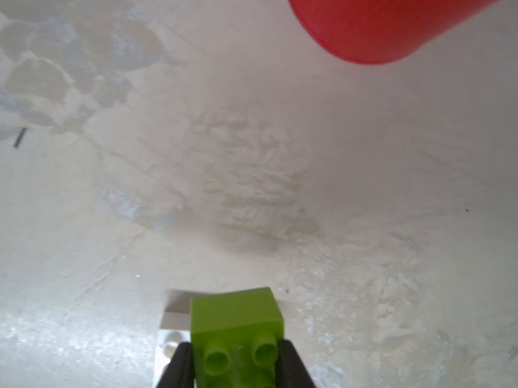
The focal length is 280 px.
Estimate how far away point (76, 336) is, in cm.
16.0
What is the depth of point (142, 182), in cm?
15.8
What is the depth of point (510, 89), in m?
0.182
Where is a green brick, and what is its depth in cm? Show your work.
Pixel: (237, 321)
Endpoints: (194, 356), (277, 347)
Span in pixels = √((277 − 194)² + (356 − 347)²) = 83 px
Physical span ≈ 2.7 cm
Distance from the camera = focal length × physical span / span in pixels = 280 × 2.7 / 83 = 9.1 cm
